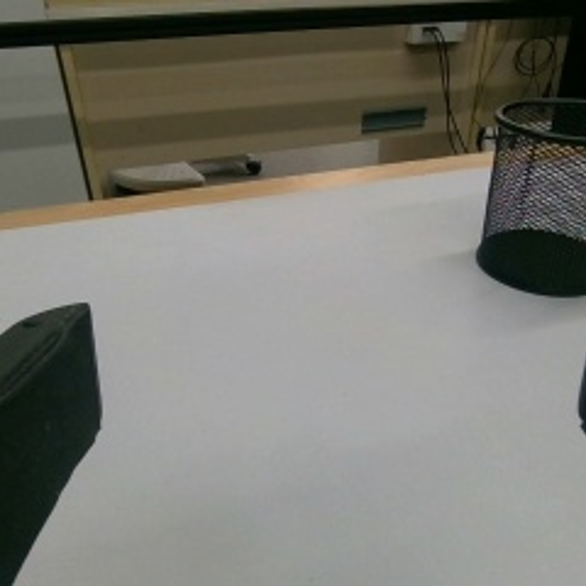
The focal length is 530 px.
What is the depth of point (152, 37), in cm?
102.3
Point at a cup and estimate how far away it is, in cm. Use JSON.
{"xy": [565, 194], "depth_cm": 29.5}
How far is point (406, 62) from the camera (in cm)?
153.3
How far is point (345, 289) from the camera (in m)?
0.340
